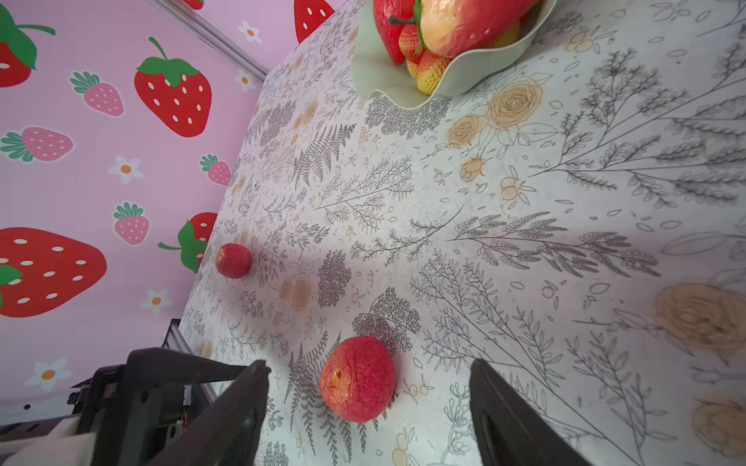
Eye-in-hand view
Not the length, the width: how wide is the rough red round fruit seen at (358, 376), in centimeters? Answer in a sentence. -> For the rough red round fruit seen at (358, 376), the width is 5.1 centimeters.
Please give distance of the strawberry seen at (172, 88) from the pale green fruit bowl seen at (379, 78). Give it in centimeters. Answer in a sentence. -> The distance from the strawberry seen at (172, 88) to the pale green fruit bowl seen at (379, 78) is 70.8 centimeters.
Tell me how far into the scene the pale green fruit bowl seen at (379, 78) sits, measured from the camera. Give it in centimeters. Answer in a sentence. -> Along the camera's viewing axis, the pale green fruit bowl seen at (379, 78) is 25.9 centimeters out.
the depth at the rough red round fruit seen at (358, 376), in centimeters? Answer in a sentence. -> Measured from the camera, the rough red round fruit seen at (358, 376) is 17.7 centimeters away.
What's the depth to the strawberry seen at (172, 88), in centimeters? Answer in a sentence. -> Seen from the camera, the strawberry seen at (172, 88) lies at a depth of 68.6 centimeters.
